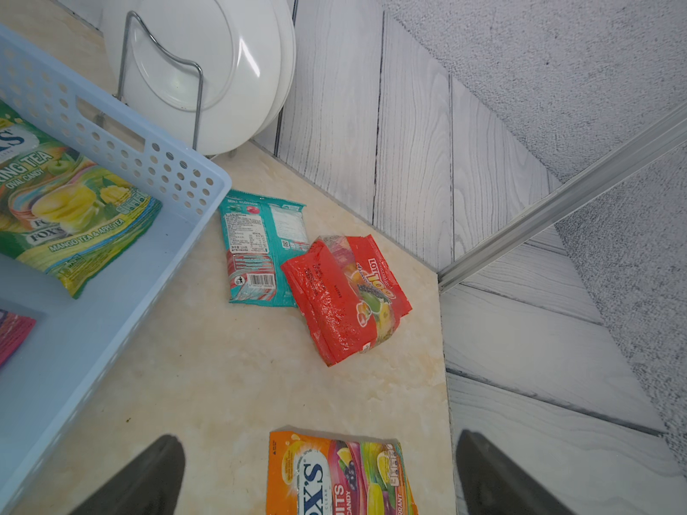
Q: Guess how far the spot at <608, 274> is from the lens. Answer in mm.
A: Roughly 430 millimetres from the viewpoint.
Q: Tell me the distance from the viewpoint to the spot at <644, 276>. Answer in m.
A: About 0.396 metres.
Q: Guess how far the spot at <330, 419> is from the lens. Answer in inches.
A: 12.6 inches.
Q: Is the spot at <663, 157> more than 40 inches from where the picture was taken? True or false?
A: false
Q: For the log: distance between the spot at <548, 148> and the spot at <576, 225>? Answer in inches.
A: Close to 4.9 inches.
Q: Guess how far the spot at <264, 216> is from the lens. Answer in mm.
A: About 387 millimetres.
